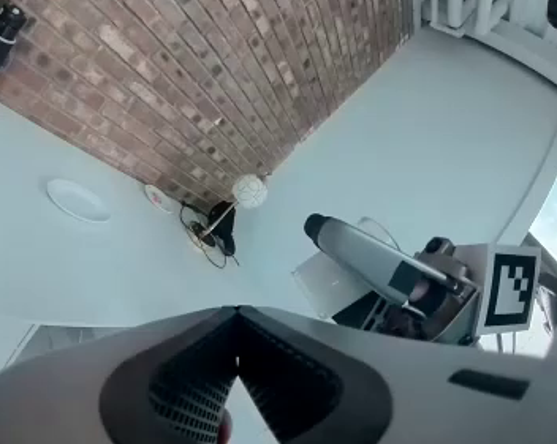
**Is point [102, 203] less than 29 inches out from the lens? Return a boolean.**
true

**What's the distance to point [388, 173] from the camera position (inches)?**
47.2 inches

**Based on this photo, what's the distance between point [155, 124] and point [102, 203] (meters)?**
0.367 meters

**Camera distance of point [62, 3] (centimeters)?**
29.0 centimeters

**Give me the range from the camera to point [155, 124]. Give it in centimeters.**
72.5 centimeters

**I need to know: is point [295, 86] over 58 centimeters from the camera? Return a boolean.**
true

